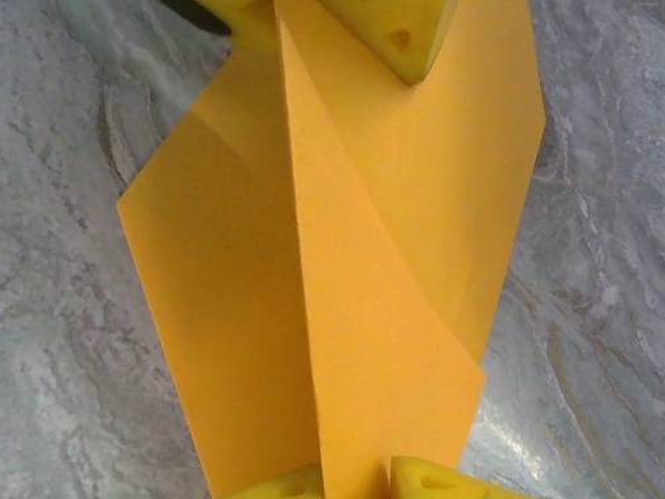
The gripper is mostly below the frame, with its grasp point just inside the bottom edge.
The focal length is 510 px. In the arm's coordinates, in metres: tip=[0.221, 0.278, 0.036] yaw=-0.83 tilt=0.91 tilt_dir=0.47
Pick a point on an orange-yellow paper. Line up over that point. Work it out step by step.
Orange-yellow paper: at (322, 220)
Going straight down, the gripper lands at: (365, 485)
Gap right in the picture ≈ -0.016 m
Gap up in the picture ≈ 0.036 m
Picture right, in the arm's axes = (cos(yaw), sin(yaw)) = (cos(-0.83), sin(-0.83)) = (0.675, -0.738)
Picture up, in the arm's axes = (-sin(yaw), cos(yaw)) = (0.738, 0.675)
Move = gap right · picture right + gap up · picture up = -0.016 · (0.675, -0.738) + 0.036 · (0.738, 0.675) = (0.016, 0.036) m
New position = tip + move = (0.221, 0.278) + (0.016, 0.036) = (0.237, 0.314) m
Distance to move = √(0.016² + 0.036²) = 0.039 m
Lined up to begin with (within 0.02 m)? 0.039 ≥ 0.02, so no
